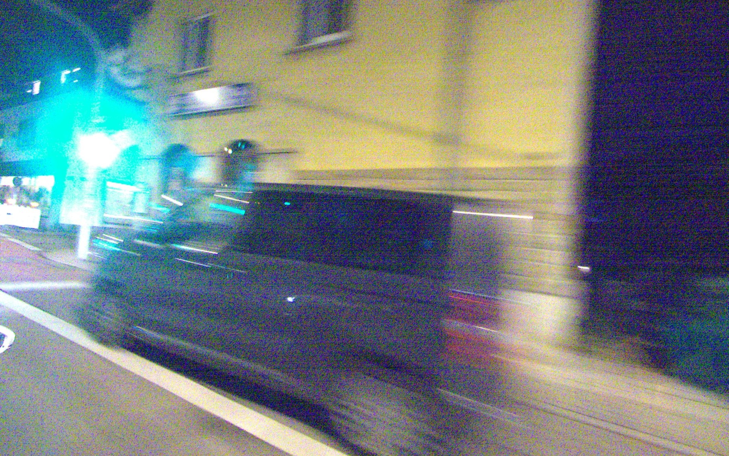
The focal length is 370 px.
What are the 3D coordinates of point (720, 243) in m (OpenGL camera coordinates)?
(10.88, -0.14, -11.50)

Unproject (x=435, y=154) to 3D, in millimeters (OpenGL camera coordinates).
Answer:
(1185, 1378, -6392)

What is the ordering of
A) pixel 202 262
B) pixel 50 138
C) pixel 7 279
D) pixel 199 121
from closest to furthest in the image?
pixel 202 262 < pixel 7 279 < pixel 199 121 < pixel 50 138

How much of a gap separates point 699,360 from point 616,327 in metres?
2.53

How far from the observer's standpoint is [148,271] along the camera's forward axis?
12.0 feet

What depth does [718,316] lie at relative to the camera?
20.4 feet

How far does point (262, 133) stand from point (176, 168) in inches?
140

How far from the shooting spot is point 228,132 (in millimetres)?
8955

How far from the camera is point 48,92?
22.3 meters

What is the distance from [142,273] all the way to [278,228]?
1775 millimetres

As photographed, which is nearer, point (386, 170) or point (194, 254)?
point (194, 254)

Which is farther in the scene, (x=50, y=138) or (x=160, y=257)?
(x=50, y=138)

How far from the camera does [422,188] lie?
6458mm

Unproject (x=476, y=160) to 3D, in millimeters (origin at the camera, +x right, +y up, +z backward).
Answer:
(1775, 1201, -6043)

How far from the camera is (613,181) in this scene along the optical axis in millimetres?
49223

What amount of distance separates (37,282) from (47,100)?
22.1 meters

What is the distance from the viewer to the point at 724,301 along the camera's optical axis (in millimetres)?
5318

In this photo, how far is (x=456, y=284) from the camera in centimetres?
240

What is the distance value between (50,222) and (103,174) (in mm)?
3560

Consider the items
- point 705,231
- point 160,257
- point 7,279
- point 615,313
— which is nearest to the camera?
point 160,257

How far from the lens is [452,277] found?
2.39m

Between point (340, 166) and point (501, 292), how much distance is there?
17.8ft

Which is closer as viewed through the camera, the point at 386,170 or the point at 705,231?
the point at 386,170
